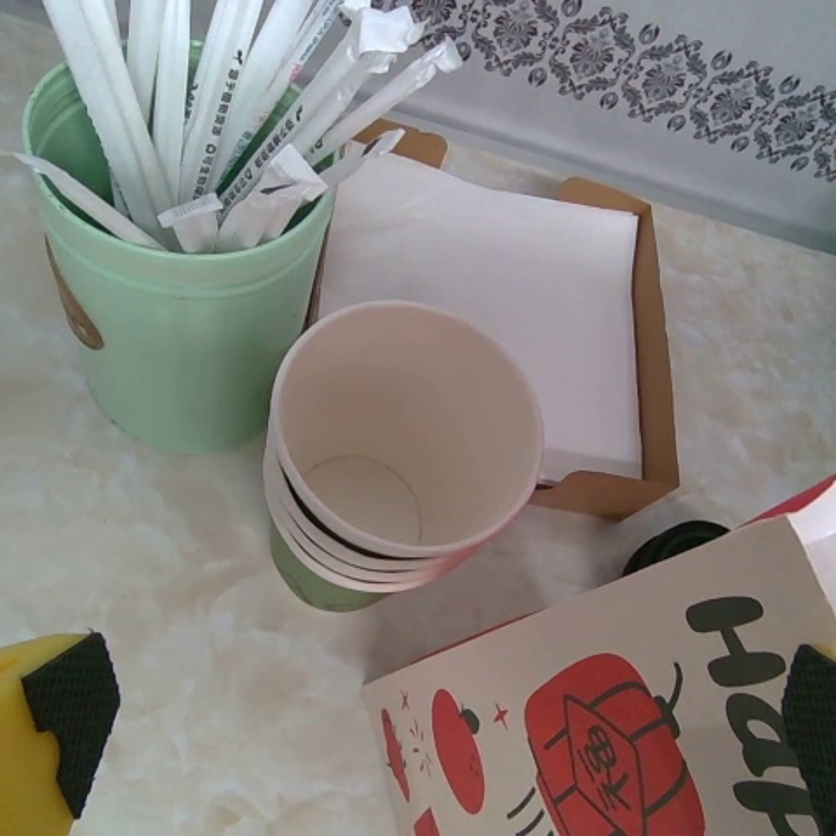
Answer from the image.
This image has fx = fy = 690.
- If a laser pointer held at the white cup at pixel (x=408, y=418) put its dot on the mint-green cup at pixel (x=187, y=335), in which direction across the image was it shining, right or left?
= left
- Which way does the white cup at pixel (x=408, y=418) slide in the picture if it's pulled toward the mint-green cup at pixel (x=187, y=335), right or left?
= left
